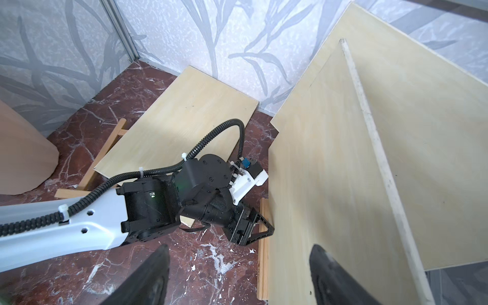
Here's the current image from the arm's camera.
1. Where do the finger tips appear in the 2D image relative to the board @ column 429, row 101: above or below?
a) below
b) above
a
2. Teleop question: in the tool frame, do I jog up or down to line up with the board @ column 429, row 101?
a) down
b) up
b
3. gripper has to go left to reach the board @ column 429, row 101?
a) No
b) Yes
a
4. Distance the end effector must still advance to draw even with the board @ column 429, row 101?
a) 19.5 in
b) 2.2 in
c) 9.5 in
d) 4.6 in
c
